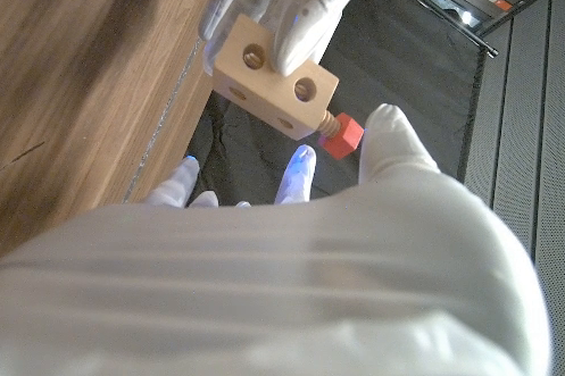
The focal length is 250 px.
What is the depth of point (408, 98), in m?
0.81
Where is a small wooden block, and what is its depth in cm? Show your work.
Position in the image: (254, 86)
Opposite edges: (222, 47), (324, 113)
Span in the image = √((324 − 222)² + (113 − 47)²) = 121 px
True span ≈ 5.9 cm
Distance from the camera = focal length × true span ÷ span in the image = 250 × 5.9 ÷ 121 = 12.2 cm
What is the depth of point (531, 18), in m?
1.58
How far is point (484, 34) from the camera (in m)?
1.82
